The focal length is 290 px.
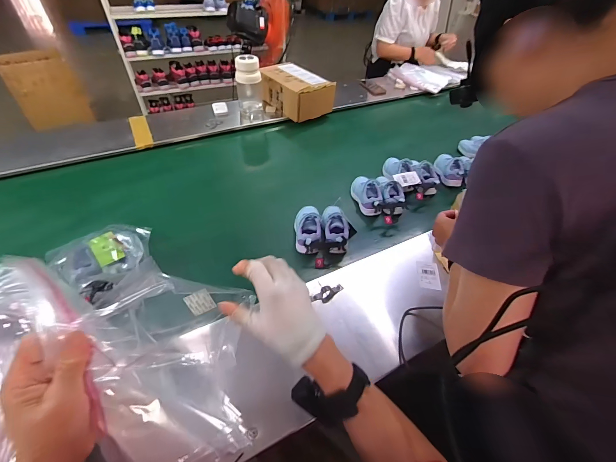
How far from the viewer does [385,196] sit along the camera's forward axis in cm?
86.2

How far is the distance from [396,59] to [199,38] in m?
1.322

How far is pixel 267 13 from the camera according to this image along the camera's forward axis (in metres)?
1.534

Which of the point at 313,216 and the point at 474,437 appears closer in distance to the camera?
the point at 474,437

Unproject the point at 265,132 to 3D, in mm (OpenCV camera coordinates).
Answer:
(-169, -390, 1168)

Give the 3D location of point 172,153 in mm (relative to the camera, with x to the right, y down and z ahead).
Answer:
(-476, -272, 1031)

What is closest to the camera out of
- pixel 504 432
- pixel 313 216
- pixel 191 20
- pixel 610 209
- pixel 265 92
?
pixel 610 209

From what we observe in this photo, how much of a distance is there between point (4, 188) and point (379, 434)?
1.133 meters

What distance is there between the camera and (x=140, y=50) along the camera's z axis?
191.8 centimetres

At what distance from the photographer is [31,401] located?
0.786 ft

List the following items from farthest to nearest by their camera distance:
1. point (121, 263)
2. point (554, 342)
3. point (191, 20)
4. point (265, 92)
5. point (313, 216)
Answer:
point (191, 20), point (265, 92), point (313, 216), point (121, 263), point (554, 342)

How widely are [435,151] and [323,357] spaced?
91.8cm

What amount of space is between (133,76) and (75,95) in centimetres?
58.5

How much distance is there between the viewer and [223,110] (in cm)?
121.6

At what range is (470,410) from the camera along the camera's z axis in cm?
44.3

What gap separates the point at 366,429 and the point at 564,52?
0.483m

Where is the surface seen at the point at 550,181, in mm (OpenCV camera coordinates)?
(205, -42, 248)

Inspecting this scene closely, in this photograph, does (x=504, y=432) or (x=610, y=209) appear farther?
(x=504, y=432)

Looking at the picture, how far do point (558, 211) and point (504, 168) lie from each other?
0.059 metres

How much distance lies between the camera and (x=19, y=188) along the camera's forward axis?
0.848 meters

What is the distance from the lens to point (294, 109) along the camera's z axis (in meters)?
1.161

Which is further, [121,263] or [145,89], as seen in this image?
[145,89]

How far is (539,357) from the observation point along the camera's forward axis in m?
0.331
